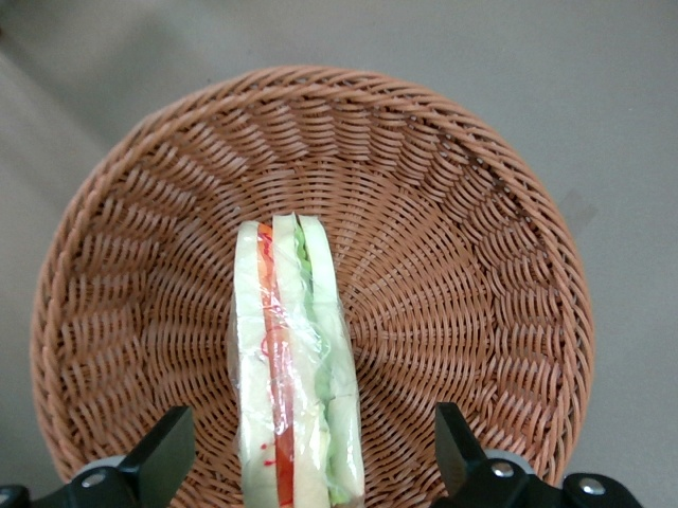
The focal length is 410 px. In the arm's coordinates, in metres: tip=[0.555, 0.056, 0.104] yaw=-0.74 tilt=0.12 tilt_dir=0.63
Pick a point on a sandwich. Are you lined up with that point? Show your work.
Sandwich: at (291, 370)
Spot straight below the gripper: (312, 389)
Offset right in the picture ≈ -0.008 m
Offset up in the picture ≈ 0.006 m
Picture right, in the arm's axes = (cos(yaw), sin(yaw)) = (cos(-0.74), sin(-0.74)) = (0.738, -0.674)
Picture up, in the arm's axes = (-sin(yaw), cos(yaw)) = (0.674, 0.738)
Move = offset right × picture right + offset up × picture up = -0.008 × (0.738, -0.674) + 0.006 × (0.674, 0.738) = (-0.002, 0.010) m
Goal = tip + move = (0.555, 0.056) + (-0.002, 0.010) = (0.553, 0.066) m
Length of the move = √((-0.002)² + 0.010²) = 0.010 m
Lined up (within 0.02 m)? 0.010 < 0.02, so yes
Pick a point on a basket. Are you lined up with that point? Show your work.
Basket: at (466, 265)
Spot straight below the gripper: (312, 389)
Offset right in the picture ≈ 0.095 m
Offset up in the picture ≈ 0.043 m
Picture right, in the arm's axes = (cos(yaw), sin(yaw)) = (cos(-0.74), sin(-0.74)) = (0.738, -0.674)
Picture up, in the arm's axes = (-sin(yaw), cos(yaw)) = (0.674, 0.738)
Move = offset right × picture right + offset up × picture up = 0.095 × (0.738, -0.674) + 0.043 × (0.674, 0.738) = (0.099, -0.032) m
Goal = tip + move = (0.555, 0.056) + (0.099, -0.032) = (0.654, 0.024) m
Length of the move = √(0.099² + (-0.032)²) = 0.104 m
Lined up (within 0.02 m)? 0.104 ≥ 0.02, so no
